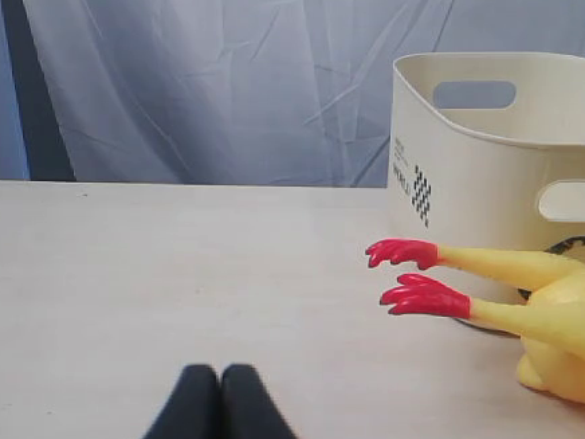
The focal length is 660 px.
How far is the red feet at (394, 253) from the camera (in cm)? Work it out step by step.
Real span ≈ 4.1 cm
Opposite edges: (366, 253), (437, 255)
Apparent span = √((437 − 366)² + (255 − 253)²) = 71 px
Distance = focal length × real span / apparent span = 660 × 4.1 / 71 = 38.1 cm
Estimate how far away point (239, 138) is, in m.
0.867
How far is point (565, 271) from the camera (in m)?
0.393
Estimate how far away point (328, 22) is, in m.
0.770
